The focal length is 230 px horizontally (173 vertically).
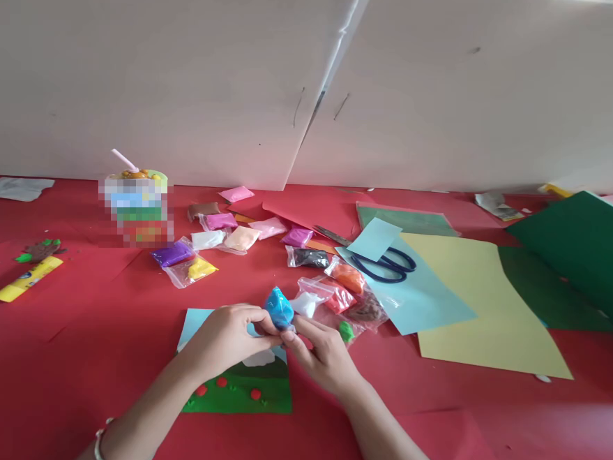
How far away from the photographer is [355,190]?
0.648 m

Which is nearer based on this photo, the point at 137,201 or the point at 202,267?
the point at 202,267

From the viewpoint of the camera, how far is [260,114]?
38.6cm

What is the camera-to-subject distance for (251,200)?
1.687ft

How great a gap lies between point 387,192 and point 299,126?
360 millimetres

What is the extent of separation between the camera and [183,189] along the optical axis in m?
0.474

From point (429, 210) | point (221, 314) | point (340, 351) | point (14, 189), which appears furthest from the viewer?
point (429, 210)

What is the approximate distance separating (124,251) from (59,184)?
307 millimetres

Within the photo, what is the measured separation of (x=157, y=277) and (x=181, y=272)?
42 millimetres

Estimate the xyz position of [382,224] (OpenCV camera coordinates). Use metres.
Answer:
(0.154, -0.014, 0.553)

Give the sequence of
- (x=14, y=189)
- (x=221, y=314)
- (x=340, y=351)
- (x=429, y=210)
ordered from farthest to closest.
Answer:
(x=429, y=210) → (x=14, y=189) → (x=340, y=351) → (x=221, y=314)

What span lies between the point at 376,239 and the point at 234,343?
383 millimetres

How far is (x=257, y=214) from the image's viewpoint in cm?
48.5

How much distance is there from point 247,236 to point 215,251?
7.1 centimetres

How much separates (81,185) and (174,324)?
470mm

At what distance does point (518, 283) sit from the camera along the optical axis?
0.530 meters

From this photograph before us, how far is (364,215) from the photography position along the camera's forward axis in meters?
0.562

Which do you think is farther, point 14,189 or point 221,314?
point 14,189

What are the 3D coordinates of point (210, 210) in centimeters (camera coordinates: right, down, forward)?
(-20.4, -5.5, 44.9)

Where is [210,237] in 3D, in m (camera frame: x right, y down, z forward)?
(-0.179, 0.018, 0.397)

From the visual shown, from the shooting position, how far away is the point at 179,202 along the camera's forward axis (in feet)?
1.457

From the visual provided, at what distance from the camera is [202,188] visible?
1.626ft

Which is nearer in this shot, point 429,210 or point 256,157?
point 256,157
